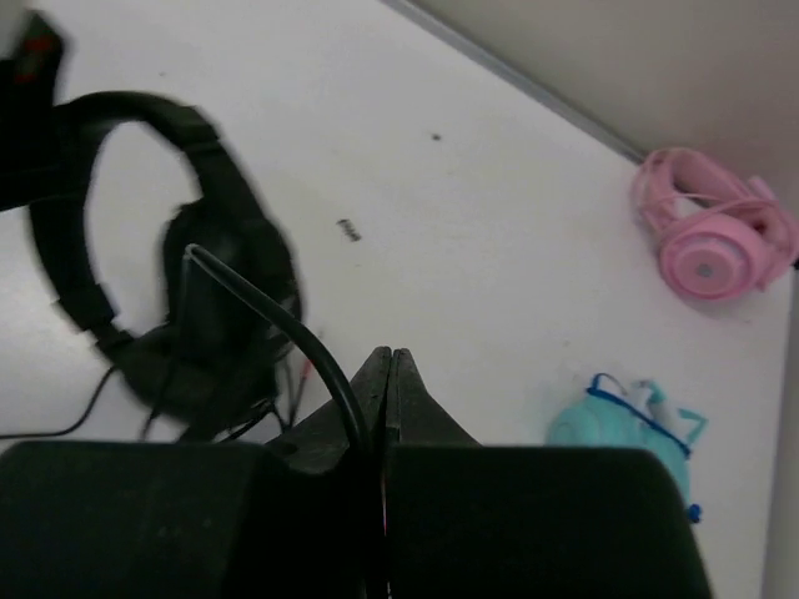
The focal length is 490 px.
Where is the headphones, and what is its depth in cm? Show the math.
Position in the image: (725, 250)
Edges: (656, 240), (774, 196)
Size in pixels = √((774 − 656)² + (240 − 196)²) = 126 px
Real size ≈ 14.8 cm
Depth = focal length × real size / size in pixels = 490 × 14.8 / 126 = 57.6 cm
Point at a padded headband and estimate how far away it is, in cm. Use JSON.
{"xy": [90, 117], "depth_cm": 25.0}
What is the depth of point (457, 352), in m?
0.491
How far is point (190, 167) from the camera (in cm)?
24.2
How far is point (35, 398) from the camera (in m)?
0.374
